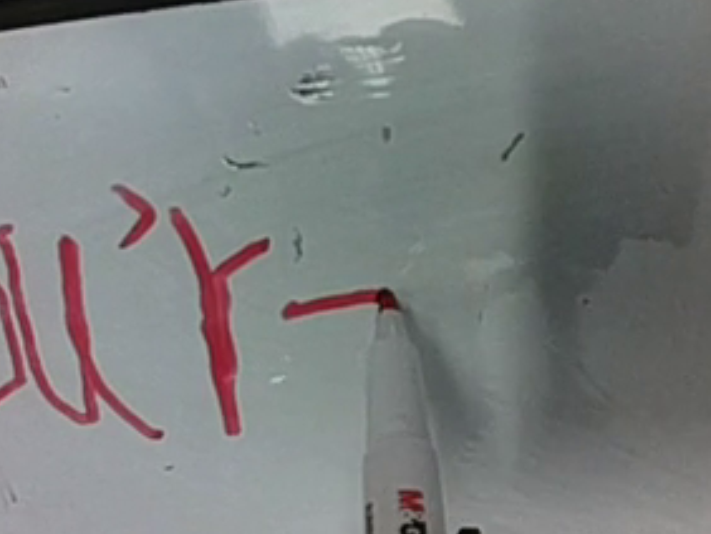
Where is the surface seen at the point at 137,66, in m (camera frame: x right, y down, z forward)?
(-0.035, -0.032, 0.134)

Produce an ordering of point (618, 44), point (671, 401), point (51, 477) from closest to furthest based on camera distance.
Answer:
1. point (618, 44)
2. point (671, 401)
3. point (51, 477)

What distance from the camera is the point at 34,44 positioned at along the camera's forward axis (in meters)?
0.137

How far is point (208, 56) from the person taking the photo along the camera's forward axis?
130 mm

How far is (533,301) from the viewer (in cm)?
13.8

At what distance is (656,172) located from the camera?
12.3 centimetres

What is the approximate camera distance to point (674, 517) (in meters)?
0.155

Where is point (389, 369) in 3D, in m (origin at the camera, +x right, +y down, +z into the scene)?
(0.005, 0.015, 0.130)

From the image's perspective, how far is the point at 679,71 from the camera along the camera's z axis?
0.115 metres

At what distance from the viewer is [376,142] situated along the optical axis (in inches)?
5.16

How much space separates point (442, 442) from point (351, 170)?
2.16 inches

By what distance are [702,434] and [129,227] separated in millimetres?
107

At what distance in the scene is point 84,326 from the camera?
0.535ft

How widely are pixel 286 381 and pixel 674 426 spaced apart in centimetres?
7.0

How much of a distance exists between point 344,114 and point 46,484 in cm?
11.7

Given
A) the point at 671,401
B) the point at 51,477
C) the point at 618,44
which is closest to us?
the point at 618,44

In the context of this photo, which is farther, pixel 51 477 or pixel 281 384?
pixel 51 477

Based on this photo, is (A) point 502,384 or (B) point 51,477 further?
(B) point 51,477

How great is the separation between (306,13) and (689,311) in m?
0.076

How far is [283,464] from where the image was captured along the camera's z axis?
168 millimetres

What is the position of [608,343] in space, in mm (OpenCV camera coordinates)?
(42, 13, 139)

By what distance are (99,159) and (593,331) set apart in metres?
0.088
